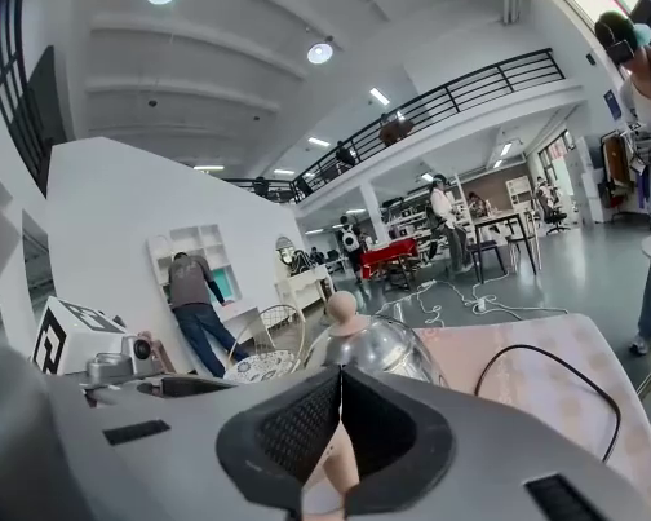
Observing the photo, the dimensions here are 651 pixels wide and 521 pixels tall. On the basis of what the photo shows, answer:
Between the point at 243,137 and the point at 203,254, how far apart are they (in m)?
5.494

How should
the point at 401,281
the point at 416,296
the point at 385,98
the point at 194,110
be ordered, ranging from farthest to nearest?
the point at 385,98, the point at 194,110, the point at 401,281, the point at 416,296

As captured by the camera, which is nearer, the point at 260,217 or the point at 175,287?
the point at 175,287

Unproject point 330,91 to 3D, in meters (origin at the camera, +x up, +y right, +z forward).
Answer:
(4.943, 0.053, 4.726)

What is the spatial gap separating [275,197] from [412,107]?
4624 mm

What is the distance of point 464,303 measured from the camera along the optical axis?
1.754 meters

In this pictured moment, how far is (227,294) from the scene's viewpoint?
2688 millimetres

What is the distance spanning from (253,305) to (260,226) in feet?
4.924

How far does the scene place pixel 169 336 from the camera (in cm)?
193.6

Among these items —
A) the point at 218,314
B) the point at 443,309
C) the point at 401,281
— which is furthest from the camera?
the point at 401,281

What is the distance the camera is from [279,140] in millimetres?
6234

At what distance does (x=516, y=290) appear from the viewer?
4.880 feet

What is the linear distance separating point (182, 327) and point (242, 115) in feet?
20.309

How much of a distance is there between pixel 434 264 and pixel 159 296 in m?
4.742

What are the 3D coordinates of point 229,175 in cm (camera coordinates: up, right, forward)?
(358.9, -406.2, 752.8)

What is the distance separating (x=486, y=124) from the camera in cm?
264.7

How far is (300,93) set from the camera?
498.3cm

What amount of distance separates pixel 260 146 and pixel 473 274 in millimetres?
7667

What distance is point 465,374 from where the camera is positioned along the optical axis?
263 mm

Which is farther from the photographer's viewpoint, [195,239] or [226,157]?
[226,157]

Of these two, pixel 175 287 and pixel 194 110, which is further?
pixel 194 110

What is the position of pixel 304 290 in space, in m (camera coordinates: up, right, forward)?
(-0.561, -0.406, 3.662)

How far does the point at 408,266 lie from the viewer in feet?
11.104
